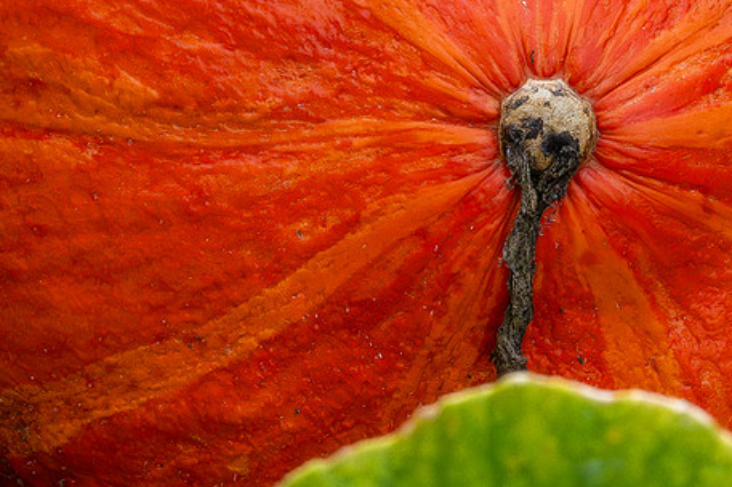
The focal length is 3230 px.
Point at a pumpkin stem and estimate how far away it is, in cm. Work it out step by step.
Pixel: (538, 183)
Edge pixels: (505, 372), (555, 79)
Span in pixels = √((555 - 505)² + (372 - 79)²) = 297 px
Real span ≈ 5.3 cm
Depth = focal length · real span / span in pixels = 3230 · 5.3 / 297 = 57.6 cm
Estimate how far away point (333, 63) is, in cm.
58.7
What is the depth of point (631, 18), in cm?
58.7
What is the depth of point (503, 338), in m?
0.591
